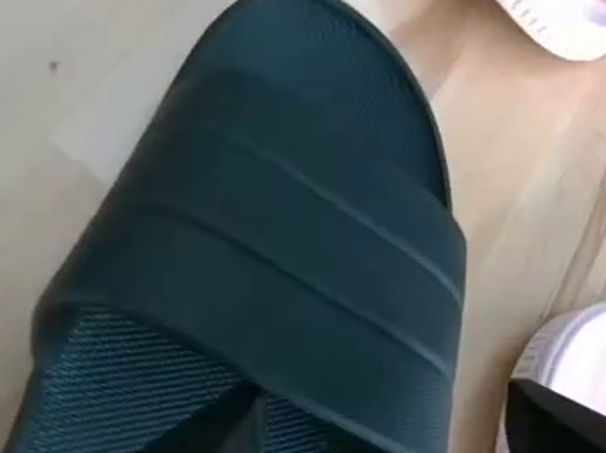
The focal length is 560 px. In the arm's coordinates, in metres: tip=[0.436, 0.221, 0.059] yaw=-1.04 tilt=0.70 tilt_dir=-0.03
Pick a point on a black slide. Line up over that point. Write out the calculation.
Black slide: pixel (339, 290)
Going straight down, the gripper lands at: (375, 404)
Gap right in the picture ~ -0.007 m
Gap up in the picture ~ 0.023 m
Picture right, in the arm's axes = (cos(yaw), sin(yaw)) = (cos(-1.04), sin(-1.04)) = (0.506, -0.862)
Picture up, in the arm's axes = (-sin(yaw), cos(yaw)) = (0.862, 0.506)
Move = gap right * picture right + gap up * picture up = -0.007 * (0.506, -0.862) + 0.023 * (0.862, 0.506) = (0.016, 0.018) m
Goal = tip + move = (0.436, 0.221) + (0.016, 0.018) = (0.452, 0.239) m
Distance to move = sqrt(0.016**2 + 0.018**2) = 0.024 m
Lined up already (within 0.02 m)? 0.024 >= 0.02, so no
